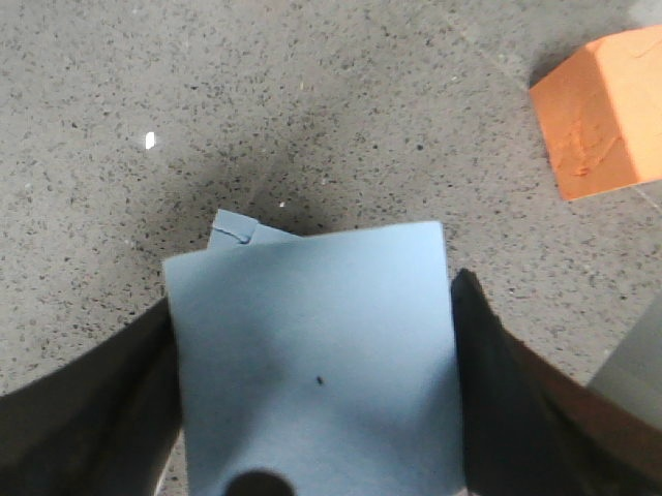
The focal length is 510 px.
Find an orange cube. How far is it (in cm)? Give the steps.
Location: (598, 102)
Edge pixels: (591, 43), (625, 185)
Span in the image = √((625 - 591)² + (185 - 43)²) = 146 px
Real span ≈ 6.1 cm
Depth = focal length × real span / span in the image = 510 × 6.1 / 146 = 21.3 cm
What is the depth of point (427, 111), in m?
0.266
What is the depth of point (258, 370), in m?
0.099
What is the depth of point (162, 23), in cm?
26.2
